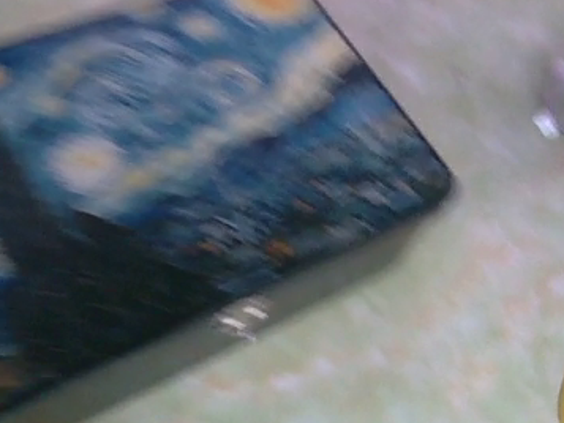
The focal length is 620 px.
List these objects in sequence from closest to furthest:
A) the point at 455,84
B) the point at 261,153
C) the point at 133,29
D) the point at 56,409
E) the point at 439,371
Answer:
the point at 56,409, the point at 261,153, the point at 133,29, the point at 439,371, the point at 455,84

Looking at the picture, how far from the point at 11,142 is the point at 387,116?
18.4 cm

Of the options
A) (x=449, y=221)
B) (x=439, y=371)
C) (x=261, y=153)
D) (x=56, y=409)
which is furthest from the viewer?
(x=449, y=221)

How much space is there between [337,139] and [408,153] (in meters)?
0.036

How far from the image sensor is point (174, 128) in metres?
0.296

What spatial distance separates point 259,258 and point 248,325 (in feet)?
0.112

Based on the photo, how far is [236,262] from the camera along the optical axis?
0.882ft

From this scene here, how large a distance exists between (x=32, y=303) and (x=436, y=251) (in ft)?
0.777

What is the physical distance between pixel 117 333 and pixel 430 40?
336 millimetres

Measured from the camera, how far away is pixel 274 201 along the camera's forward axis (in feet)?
0.936

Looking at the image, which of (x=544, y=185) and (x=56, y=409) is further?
(x=544, y=185)

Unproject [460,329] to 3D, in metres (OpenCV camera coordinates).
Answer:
(0.100, 0.065, 0.363)

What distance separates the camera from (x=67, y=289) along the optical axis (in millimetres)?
252

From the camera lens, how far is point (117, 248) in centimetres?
26.4

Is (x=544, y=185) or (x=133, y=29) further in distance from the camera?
(x=544, y=185)

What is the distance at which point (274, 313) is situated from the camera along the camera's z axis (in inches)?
12.09

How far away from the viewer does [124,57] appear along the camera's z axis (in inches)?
12.29

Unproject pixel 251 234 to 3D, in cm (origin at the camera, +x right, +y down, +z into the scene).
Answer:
(-1.3, 1.0, 27.6)

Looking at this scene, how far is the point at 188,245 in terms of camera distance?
269mm

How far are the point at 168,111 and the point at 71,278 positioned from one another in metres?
0.095

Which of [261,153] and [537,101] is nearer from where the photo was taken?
[261,153]

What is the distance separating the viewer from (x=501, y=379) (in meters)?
0.353

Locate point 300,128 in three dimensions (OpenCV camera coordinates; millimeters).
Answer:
(9, -41, 307)
